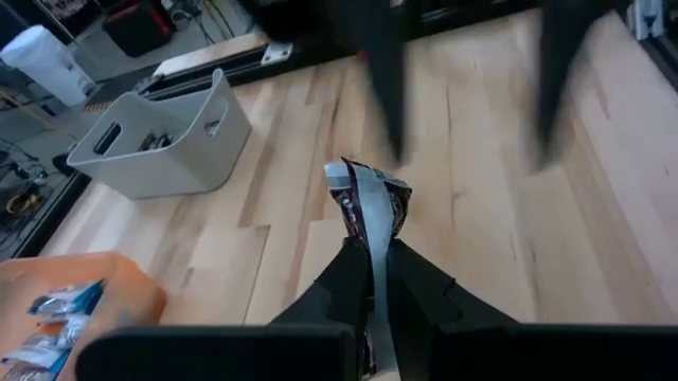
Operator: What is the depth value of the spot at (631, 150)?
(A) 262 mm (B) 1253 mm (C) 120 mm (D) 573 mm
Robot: (A)
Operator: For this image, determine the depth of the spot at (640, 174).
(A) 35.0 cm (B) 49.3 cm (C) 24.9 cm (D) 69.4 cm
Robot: (C)
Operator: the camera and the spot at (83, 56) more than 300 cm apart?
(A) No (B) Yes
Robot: (B)
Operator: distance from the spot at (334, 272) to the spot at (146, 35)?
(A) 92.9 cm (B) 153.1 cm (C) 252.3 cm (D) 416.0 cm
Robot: (D)
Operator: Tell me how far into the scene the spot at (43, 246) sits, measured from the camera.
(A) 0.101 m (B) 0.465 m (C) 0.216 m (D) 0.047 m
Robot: (B)
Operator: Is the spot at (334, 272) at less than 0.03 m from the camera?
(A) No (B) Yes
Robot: (A)
